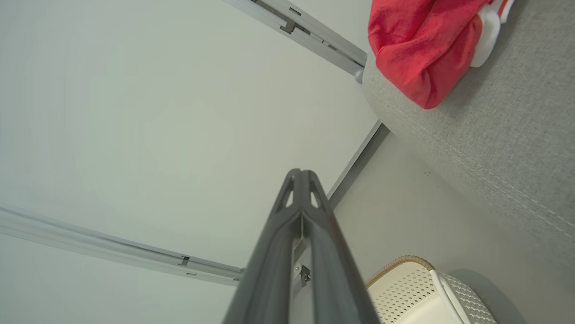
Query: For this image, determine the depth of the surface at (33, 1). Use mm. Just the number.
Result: 575
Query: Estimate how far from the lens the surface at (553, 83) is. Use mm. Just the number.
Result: 147
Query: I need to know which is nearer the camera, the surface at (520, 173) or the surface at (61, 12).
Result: surface at (520, 173)
